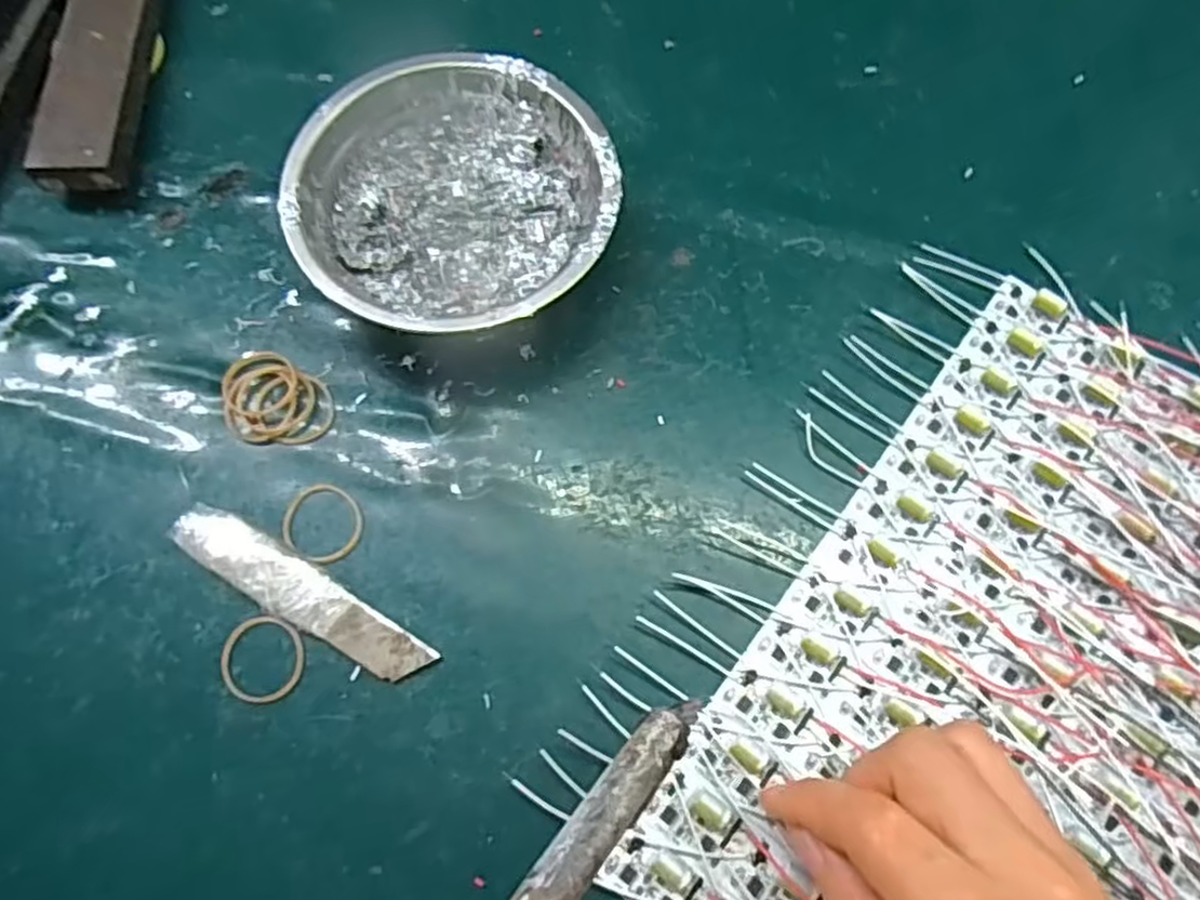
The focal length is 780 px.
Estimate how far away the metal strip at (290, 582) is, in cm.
28.3
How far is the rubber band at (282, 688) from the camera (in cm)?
27.8
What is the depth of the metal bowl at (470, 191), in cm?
32.0
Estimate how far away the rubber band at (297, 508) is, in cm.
29.6
